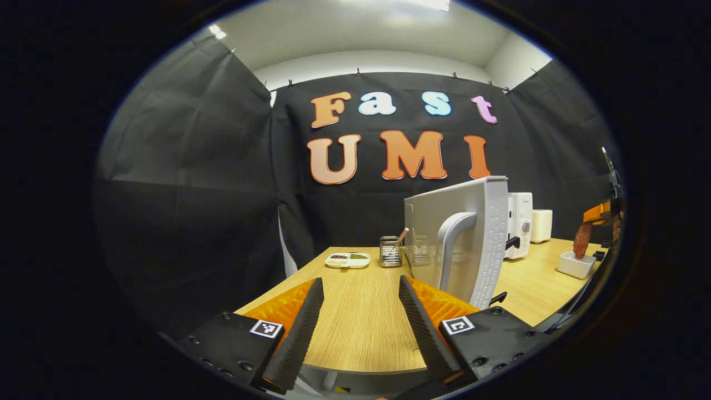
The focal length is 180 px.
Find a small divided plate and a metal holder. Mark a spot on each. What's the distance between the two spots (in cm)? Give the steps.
Small divided plate: pixel (339, 263), depth ≈ 58.2 cm
Metal holder: pixel (391, 249), depth ≈ 59.3 cm
Difference in the image plane ≈ 18.8 cm
Depth difference = 59.3 - 58.2 = 1.1 cm
Distance = sqrt(difference in the image plane^2 + depth difference^2) = sqrt(18.8^2 + 1.1^2) = 18.8 cm
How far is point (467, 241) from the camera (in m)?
0.148
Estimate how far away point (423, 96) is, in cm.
91.5
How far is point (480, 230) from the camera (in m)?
0.127
